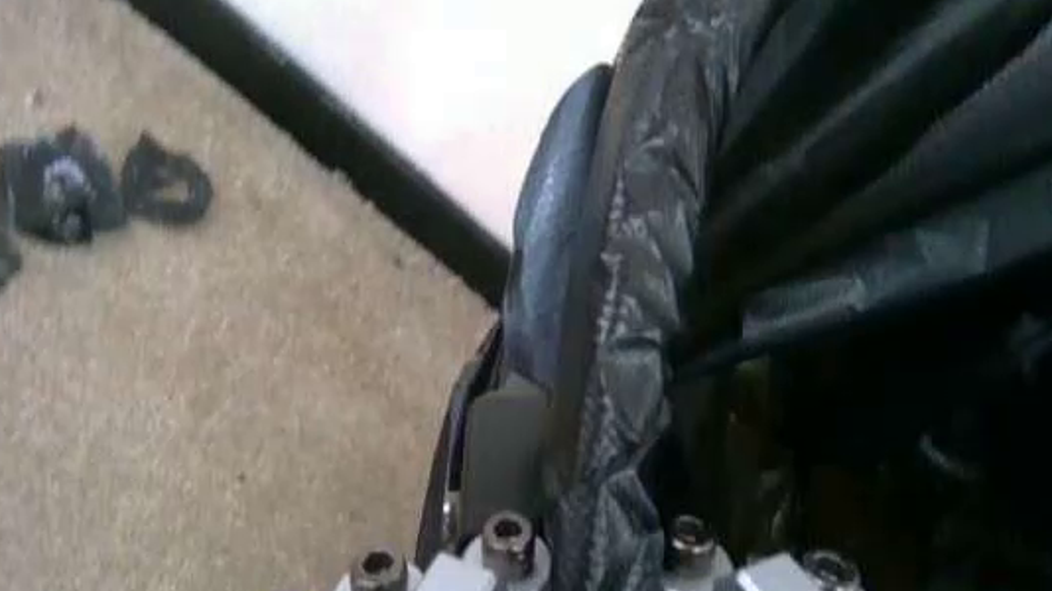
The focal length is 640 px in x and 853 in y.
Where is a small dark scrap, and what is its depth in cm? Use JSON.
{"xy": [166, 188], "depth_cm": 47.4}
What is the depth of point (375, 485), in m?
0.467
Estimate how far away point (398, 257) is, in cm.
57.4
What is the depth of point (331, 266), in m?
0.529
